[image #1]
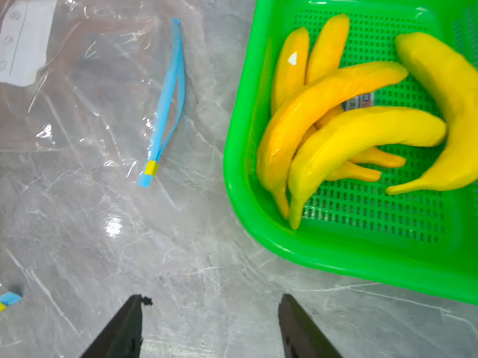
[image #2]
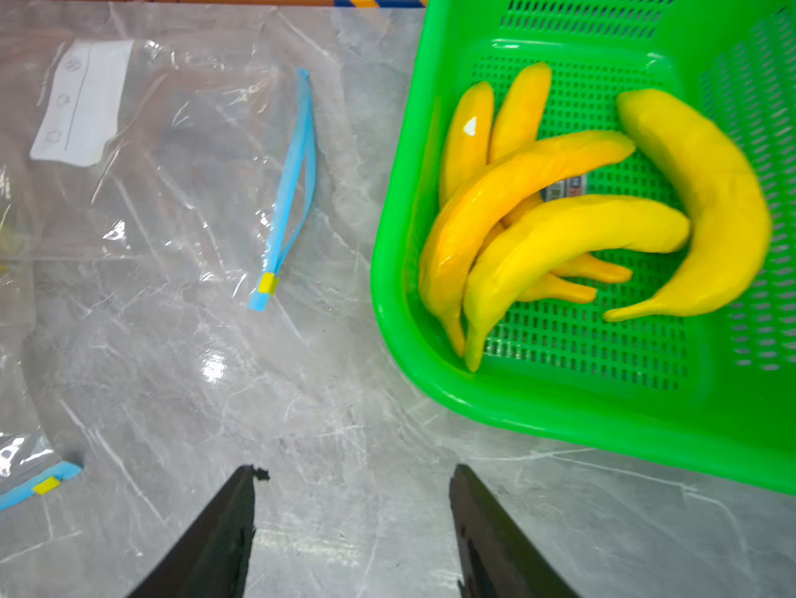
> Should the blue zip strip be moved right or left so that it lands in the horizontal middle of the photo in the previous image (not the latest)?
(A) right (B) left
A
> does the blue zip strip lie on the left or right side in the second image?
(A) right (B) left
B
